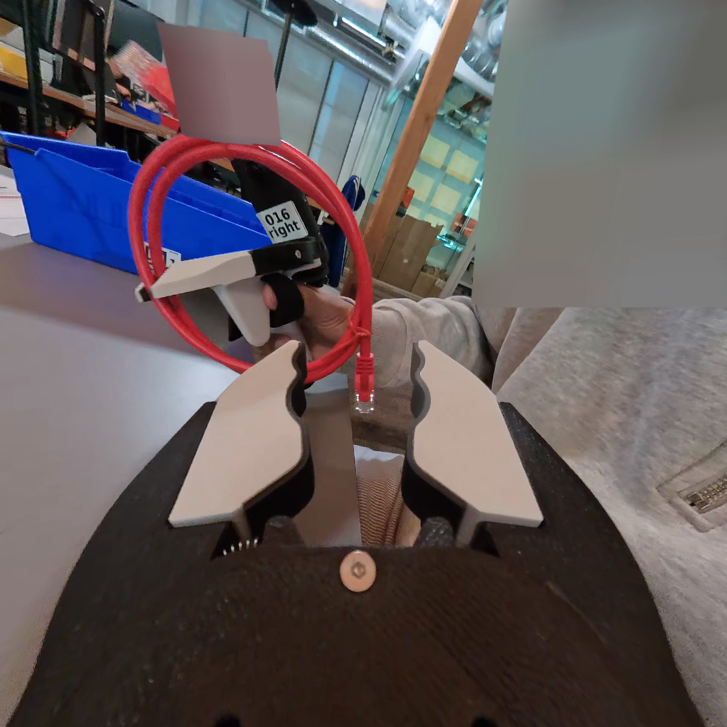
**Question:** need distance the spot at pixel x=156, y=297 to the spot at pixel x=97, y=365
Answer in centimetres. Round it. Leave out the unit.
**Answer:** 13

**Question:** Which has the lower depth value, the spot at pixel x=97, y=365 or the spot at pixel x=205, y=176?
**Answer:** spot at pixel x=97, y=365

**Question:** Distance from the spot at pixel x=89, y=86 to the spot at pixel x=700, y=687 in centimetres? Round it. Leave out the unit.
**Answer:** 431

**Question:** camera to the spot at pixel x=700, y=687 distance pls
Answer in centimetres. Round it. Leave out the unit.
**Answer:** 12

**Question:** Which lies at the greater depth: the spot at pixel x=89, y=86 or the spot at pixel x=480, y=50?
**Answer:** spot at pixel x=480, y=50

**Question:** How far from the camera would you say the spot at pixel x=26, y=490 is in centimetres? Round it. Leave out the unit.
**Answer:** 15

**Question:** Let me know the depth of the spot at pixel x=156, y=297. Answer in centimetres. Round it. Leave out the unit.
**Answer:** 15

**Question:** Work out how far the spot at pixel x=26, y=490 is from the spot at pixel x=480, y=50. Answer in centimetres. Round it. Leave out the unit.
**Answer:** 448

